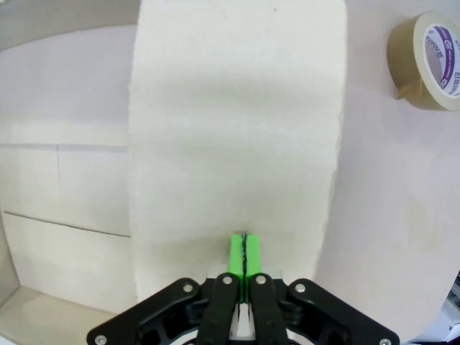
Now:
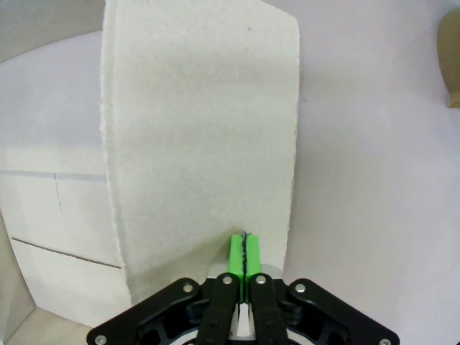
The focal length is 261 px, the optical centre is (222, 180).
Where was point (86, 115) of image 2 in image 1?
[94, 94]
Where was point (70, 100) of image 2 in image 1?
[80, 81]
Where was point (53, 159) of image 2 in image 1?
[58, 132]
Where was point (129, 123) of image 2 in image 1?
[153, 85]
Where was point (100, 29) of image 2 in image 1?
[114, 23]
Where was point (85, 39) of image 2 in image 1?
[99, 30]
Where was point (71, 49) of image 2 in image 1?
[85, 37]
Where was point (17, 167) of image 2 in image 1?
[20, 140]
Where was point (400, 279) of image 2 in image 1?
[363, 249]
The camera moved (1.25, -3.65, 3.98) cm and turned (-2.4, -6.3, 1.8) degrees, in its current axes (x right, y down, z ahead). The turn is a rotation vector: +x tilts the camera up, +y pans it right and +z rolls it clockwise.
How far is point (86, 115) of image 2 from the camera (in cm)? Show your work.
Same point in image 1: (94, 94)
Lens distortion: too large to triangulate
Estimated depth ≈ 20.0 cm
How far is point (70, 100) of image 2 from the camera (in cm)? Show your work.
Same point in image 1: (80, 81)
Lens distortion: too large to triangulate
Estimated depth ≈ 19.9 cm
